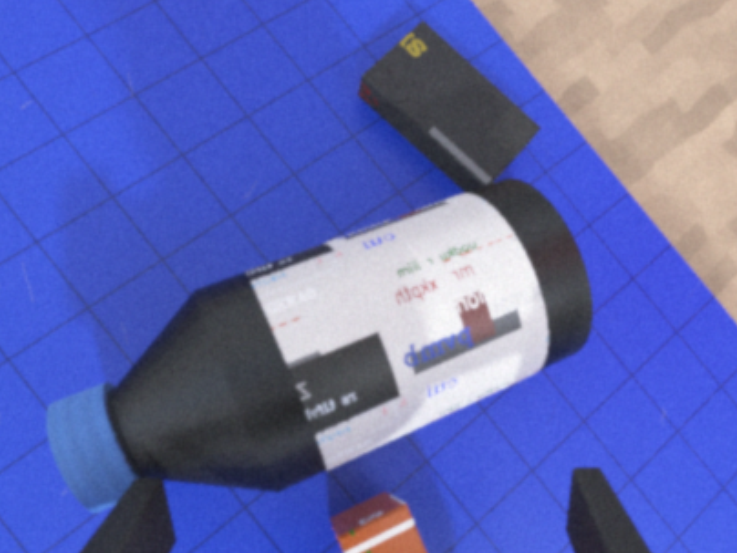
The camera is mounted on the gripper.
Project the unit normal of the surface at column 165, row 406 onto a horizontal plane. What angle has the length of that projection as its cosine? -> 59°
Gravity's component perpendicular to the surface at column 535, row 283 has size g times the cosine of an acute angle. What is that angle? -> 13°
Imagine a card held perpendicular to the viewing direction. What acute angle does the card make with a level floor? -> 17°
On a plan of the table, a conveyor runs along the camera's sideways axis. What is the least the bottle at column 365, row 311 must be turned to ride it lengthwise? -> 23°
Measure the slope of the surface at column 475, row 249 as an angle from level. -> 15°
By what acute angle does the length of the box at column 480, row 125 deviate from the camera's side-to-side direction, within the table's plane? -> 42°
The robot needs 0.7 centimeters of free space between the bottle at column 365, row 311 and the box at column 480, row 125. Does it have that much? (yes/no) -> Yes
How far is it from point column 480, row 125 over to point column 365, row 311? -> 10.2 centimeters
